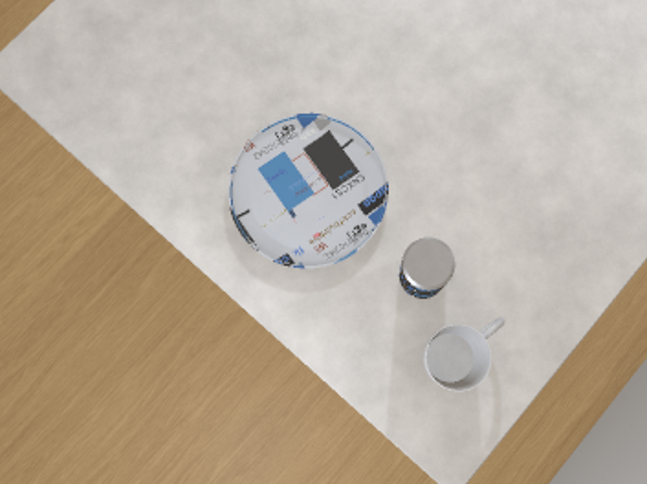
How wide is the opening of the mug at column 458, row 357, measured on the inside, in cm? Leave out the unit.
7.9
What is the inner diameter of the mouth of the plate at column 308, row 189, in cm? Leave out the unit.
22.1
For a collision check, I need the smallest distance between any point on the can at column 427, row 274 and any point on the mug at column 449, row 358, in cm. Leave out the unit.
4.6
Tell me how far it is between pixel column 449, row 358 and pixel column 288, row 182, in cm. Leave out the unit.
33.8
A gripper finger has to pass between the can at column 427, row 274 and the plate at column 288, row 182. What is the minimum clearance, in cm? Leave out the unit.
5.5
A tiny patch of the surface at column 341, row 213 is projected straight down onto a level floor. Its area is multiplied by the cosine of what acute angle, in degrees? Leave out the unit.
0
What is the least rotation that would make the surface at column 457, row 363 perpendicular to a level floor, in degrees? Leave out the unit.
90
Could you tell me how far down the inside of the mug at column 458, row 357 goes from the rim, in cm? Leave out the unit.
9.9
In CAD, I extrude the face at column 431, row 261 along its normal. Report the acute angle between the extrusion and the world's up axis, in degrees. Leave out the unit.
0
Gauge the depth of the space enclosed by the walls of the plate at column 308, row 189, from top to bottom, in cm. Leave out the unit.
1.5
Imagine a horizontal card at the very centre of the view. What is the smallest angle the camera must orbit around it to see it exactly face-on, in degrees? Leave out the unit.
11
